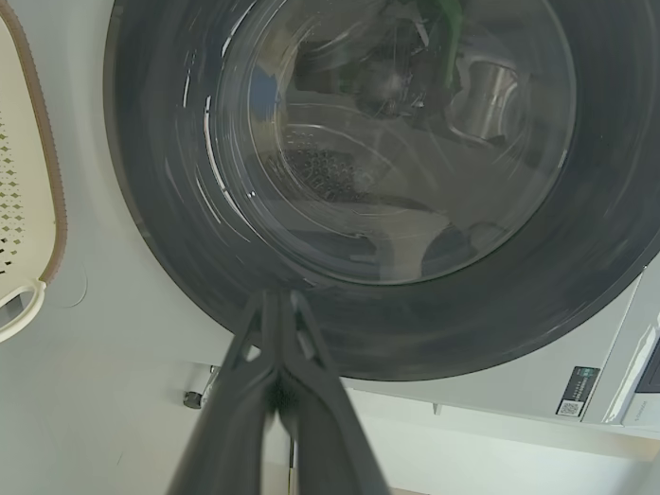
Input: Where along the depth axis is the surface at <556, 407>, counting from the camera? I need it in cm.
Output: 53.1 centimeters
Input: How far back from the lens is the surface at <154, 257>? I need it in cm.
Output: 48.6 centimeters
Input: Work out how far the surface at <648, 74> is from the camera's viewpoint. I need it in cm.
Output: 35.3 centimeters
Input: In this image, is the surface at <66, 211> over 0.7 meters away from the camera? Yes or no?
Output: no
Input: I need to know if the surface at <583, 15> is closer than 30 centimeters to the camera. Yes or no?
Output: no
